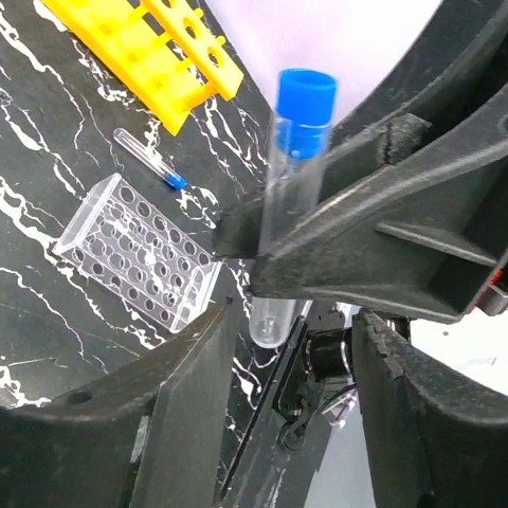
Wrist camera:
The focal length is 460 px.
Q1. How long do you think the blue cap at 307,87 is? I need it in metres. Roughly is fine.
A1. 0.02 meters.

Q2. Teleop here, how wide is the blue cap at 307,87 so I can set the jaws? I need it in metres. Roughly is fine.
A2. 0.01 meters.

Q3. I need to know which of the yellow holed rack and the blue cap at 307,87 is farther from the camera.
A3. The yellow holed rack.

